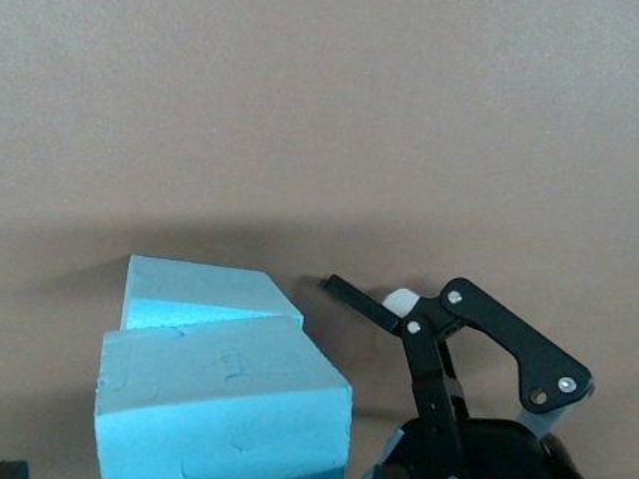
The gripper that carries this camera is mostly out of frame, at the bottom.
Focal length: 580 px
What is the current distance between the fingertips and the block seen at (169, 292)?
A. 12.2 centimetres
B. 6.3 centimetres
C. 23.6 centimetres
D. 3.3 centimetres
B.
